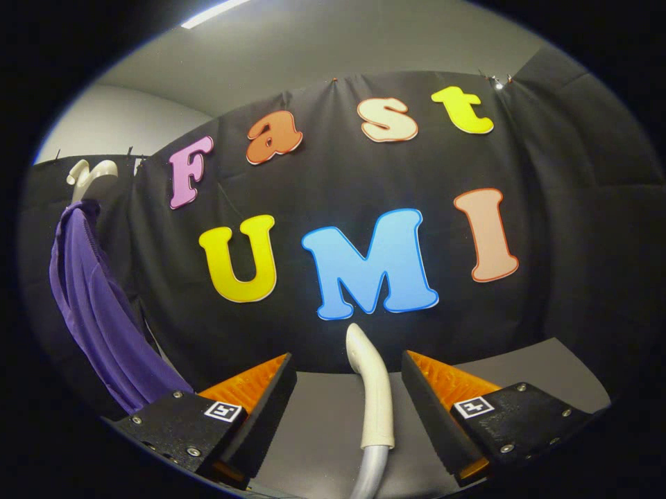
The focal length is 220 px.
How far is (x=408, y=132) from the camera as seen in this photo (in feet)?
1.72

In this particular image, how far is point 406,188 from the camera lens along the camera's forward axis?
538 mm

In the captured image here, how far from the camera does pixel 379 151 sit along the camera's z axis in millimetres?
557

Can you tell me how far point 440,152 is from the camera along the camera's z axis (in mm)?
498

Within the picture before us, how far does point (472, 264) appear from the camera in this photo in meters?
0.49

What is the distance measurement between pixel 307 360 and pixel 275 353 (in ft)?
0.39

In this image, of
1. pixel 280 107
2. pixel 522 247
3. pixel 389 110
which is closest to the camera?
pixel 522 247

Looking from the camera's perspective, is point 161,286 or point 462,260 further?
point 161,286

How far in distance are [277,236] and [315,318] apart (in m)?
0.30

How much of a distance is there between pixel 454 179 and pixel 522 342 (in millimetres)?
616

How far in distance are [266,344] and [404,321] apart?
0.46m

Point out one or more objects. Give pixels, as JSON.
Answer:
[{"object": "white wall", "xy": [110, 121]}, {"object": "black cloth wall", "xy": [574, 229]}, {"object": "purple garment", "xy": [96, 312]}, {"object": "white hanger", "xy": [91, 176]}]

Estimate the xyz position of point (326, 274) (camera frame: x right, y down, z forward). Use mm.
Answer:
(-18, 80, 611)

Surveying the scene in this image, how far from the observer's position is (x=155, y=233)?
737mm

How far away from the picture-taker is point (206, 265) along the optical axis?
0.73 metres

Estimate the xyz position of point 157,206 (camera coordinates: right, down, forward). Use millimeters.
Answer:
(-786, -222, 744)

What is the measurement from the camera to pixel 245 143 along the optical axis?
68.4 centimetres

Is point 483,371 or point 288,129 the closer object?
point 483,371
